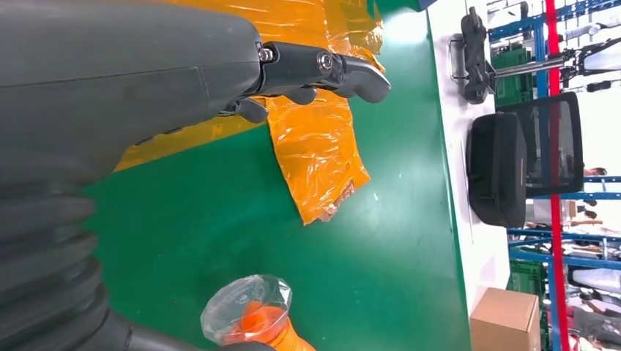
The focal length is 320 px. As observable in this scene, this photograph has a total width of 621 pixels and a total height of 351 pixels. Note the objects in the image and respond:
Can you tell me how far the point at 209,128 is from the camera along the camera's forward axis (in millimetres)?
224

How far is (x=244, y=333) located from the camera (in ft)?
0.616

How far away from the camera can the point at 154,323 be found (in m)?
0.190
